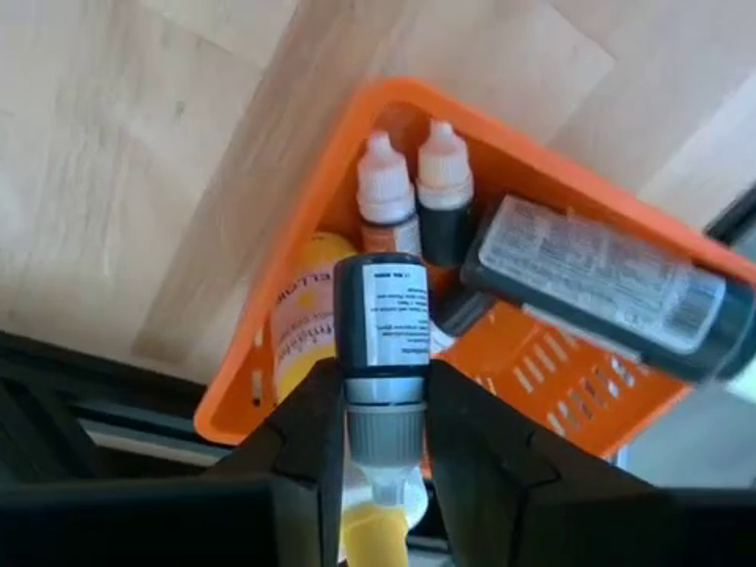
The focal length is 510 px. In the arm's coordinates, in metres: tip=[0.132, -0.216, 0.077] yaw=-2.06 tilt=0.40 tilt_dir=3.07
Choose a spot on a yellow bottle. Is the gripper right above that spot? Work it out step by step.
Yellow bottle: pixel (307, 307)
Going straight down, the gripper lands at: (383, 377)
Gap right in the image ≈ -0.013 m
Gap up in the image ≈ -0.015 m (measured parallel to the ground, though from here the point appears above the landing spot)
Image right, in the arm's axes = (cos(yaw), sin(yaw)) = (cos(-2.06), sin(-2.06)) = (-0.470, -0.883)
Image up, in the arm's axes = (-sin(yaw), cos(yaw)) = (0.883, -0.470)
Move = gap right · image right + gap up · image up = -0.013 · (-0.470, -0.883) + (-0.015) · (0.883, -0.470) = (-0.007, 0.019) m
Goal = tip + move = (0.132, -0.216) + (-0.007, 0.019) = (0.125, -0.197) m
Length of the move = √((-0.007)² + 0.019²) = 0.02025 m
Lined up (within 0.02 m)? 0.02025 ≥ 0.02, so no
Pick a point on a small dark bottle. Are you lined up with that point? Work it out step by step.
Small dark bottle: pixel (383, 340)
Going straight down, the gripper lands at: (383, 377)
Gap right in the image ≈ -0.002 m
Gap up in the image ≈ 0.016 m
Image right, in the arm's axes = (cos(yaw), sin(yaw)) = (cos(-2.06), sin(-2.06)) = (-0.470, -0.883)
Image up, in the arm's axes = (-sin(yaw), cos(yaw)) = (0.883, -0.470)
Move = gap right · image right + gap up · image up = -0.002 · (-0.470, -0.883) + 0.016 · (0.883, -0.470) = (0.015, -0.006) m
Goal = tip + move = (0.132, -0.216) + (0.015, -0.006) = (0.147, -0.222) m
Length of the move = √(0.015² + (-0.006)²) = 0.016 m
Lined up (within 0.02 m)? 0.016 < 0.02, so yes
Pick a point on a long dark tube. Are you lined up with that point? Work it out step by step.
Long dark tube: pixel (632, 292)
Going straight down, the gripper lands at: (383, 377)
Gap right in the image ≈ 0.083 m
Gap up in the image ≈ -0.013 m (measured parallel to the ground, though from here the point appears above the landing spot)
Image right, in the arm's axes = (cos(yaw), sin(yaw)) = (cos(-2.06), sin(-2.06)) = (-0.470, -0.883)
Image up, in the arm's axes = (-sin(yaw), cos(yaw)) = (0.883, -0.470)
Move = gap right · image right + gap up · image up = 0.083 · (-0.470, -0.883) + (-0.013) · (0.883, -0.470) = (-0.050, -0.067) m
Goal = tip + move = (0.132, -0.216) + (-0.050, -0.067) = (0.082, -0.283) m
Length of the move = √((-0.050)² + (-0.067)²) = 0.084 m
Lined up (within 0.02 m)? 0.084 ≥ 0.02, so no
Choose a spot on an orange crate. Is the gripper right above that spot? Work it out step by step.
Orange crate: pixel (556, 370)
Going straight down, the gripper lands at: (383, 377)
Gap right in the image ≈ 0.089 m
Gap up in the image ≈ -0.075 m
Image right, in the arm's axes = (cos(yaw), sin(yaw)) = (cos(-2.06), sin(-2.06)) = (-0.470, -0.883)
Image up, in the arm's axes = (-sin(yaw), cos(yaw)) = (0.883, -0.470)
Move = gap right · image right + gap up · image up = 0.089 · (-0.470, -0.883) + (-0.075) · (0.883, -0.470) = (-0.108, -0.043) m
Goal = tip + move = (0.132, -0.216) + (-0.108, -0.043) = (0.024, -0.259) m
Length of the move = √((-0.108)² + (-0.043)²) = 0.116 m
Lined up (within 0.02 m)? 0.116 ≥ 0.02, so no
